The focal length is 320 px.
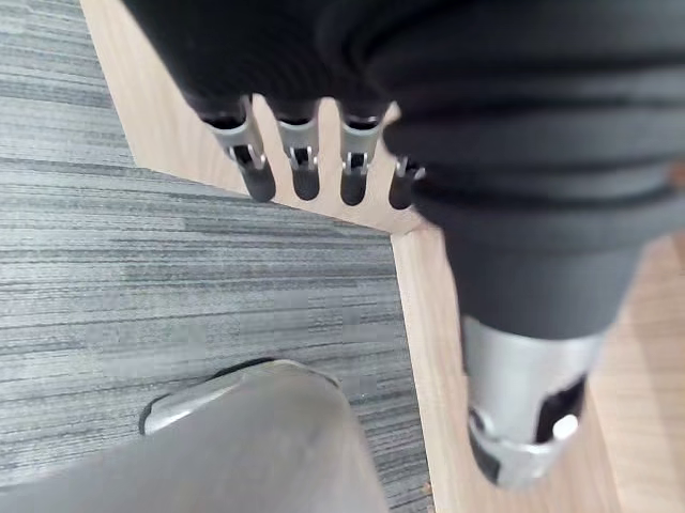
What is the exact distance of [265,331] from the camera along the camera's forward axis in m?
0.483

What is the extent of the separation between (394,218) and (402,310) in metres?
0.178

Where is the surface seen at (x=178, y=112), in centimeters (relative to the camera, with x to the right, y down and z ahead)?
(-16.6, -14.7, 31.2)

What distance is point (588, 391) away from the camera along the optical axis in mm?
595

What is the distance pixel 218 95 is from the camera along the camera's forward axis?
0.221ft

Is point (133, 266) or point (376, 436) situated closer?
point (133, 266)

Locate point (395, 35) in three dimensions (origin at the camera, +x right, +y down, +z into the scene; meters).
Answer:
(0.006, -0.029, 0.041)

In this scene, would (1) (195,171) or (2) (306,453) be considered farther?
(1) (195,171)

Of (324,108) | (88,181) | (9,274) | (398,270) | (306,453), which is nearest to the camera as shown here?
(306,453)

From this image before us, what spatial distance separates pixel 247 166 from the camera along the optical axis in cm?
13.9

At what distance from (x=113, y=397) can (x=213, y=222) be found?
0.260 meters

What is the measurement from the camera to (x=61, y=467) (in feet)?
1.166

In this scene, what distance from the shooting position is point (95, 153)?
462mm

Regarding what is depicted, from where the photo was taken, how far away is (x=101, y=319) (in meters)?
0.410

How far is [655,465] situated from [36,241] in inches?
37.38

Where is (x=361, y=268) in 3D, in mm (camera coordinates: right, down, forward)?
(19, 6, 573)

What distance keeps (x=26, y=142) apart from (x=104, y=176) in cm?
10.2

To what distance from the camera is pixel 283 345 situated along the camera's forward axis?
48.7 centimetres

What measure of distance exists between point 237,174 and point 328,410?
1.146 feet

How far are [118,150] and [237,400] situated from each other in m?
0.495

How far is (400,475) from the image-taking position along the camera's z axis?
19.80 inches

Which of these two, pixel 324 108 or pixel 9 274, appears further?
pixel 9 274

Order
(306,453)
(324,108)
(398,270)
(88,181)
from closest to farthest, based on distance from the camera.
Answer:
(306,453) → (324,108) → (88,181) → (398,270)
